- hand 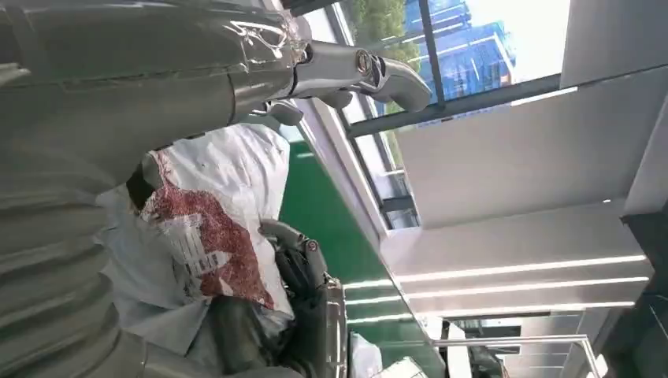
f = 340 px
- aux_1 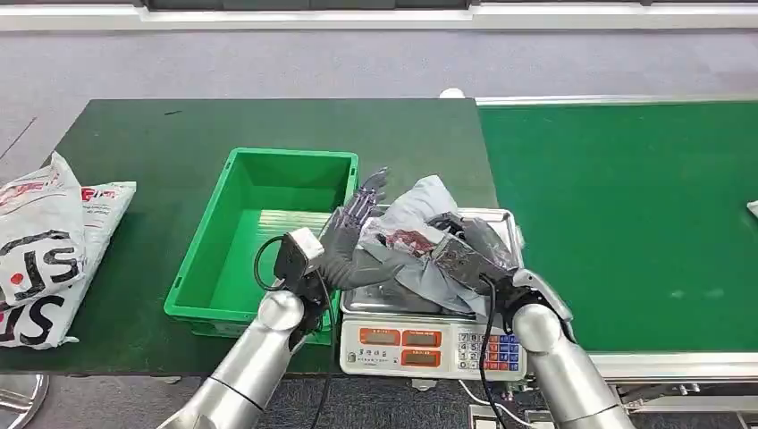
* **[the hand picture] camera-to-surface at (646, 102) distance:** 2.4 m
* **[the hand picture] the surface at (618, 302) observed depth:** 2.9 m
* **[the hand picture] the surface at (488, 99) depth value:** 2.7 m
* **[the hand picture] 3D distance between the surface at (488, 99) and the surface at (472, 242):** 1.4 m
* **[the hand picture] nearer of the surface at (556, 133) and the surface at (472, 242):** the surface at (556, 133)
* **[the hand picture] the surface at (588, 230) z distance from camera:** 2.9 m
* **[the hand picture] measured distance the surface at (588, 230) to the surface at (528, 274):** 0.6 m
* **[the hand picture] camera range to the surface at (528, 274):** 2.9 m
